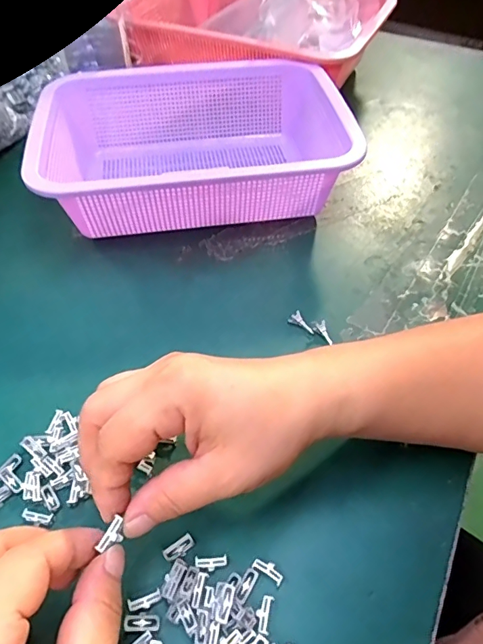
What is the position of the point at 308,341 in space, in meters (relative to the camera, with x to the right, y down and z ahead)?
(0.049, 0.014, 0.334)

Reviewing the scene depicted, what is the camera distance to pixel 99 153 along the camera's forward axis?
1.549 ft

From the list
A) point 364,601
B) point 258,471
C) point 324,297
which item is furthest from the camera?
point 324,297

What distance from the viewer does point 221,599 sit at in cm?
22.3

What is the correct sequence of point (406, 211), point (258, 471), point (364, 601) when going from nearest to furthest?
point (258, 471)
point (364, 601)
point (406, 211)

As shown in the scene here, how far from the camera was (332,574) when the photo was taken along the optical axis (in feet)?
0.796

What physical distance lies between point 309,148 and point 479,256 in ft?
0.593

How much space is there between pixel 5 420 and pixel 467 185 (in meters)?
0.443

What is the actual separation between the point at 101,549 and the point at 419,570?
0.163 m

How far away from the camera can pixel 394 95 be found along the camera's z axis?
55.9cm

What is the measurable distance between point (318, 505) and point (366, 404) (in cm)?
8.3

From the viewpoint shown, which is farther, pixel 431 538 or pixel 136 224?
pixel 136 224

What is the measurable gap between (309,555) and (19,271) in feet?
1.004

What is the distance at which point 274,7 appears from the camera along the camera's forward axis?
46.5cm

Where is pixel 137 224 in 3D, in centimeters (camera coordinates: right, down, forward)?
(-8.9, -8.3, 39.6)

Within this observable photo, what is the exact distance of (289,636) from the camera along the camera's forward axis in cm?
22.2

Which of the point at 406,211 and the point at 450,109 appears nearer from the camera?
the point at 406,211

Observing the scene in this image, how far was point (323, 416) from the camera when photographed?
8.36 inches

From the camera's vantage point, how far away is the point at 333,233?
0.406 m

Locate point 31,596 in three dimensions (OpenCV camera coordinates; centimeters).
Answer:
(-7.6, 9.9, 16.7)

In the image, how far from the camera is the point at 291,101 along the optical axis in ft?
1.528

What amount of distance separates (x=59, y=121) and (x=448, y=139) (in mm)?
398
